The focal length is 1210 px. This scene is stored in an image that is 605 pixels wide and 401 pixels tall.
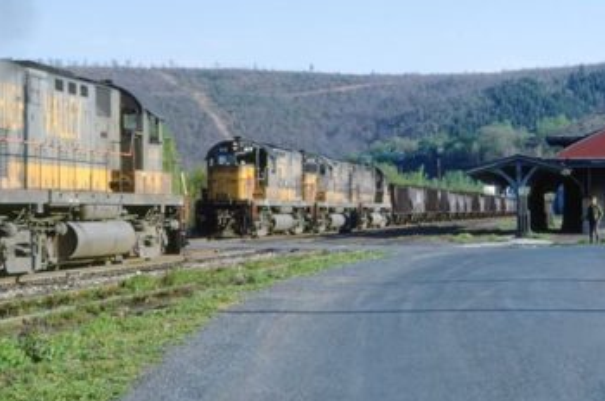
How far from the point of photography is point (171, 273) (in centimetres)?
2316

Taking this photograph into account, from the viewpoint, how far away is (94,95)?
27.0m

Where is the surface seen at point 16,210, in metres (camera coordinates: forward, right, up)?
(23.16, -5.52, -0.19)

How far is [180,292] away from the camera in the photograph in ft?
66.1

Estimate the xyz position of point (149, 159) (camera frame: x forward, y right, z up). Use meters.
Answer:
(30.30, -3.85, 1.02)

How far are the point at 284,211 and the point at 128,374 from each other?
40022 millimetres

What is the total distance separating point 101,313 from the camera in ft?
54.7

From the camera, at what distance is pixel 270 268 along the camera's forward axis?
2642cm

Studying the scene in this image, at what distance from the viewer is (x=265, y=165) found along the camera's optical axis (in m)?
47.9

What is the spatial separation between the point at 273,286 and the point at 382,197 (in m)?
47.9

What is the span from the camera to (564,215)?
5702 centimetres

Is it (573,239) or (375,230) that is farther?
(375,230)

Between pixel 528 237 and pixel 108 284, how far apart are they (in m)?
29.2

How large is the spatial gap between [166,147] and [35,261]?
1251 cm

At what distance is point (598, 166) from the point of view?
50110 mm

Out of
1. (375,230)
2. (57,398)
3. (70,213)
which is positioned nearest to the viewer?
(57,398)

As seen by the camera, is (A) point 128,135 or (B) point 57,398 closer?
(B) point 57,398

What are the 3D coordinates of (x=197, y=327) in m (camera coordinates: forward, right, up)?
(14.99, -1.30, -1.57)

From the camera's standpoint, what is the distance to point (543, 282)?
2211 centimetres

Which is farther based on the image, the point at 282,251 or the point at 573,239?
the point at 573,239

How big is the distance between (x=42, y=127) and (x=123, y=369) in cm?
1363

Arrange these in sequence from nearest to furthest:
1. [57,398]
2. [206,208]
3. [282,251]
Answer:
[57,398]
[282,251]
[206,208]

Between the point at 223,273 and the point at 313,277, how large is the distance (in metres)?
1.81
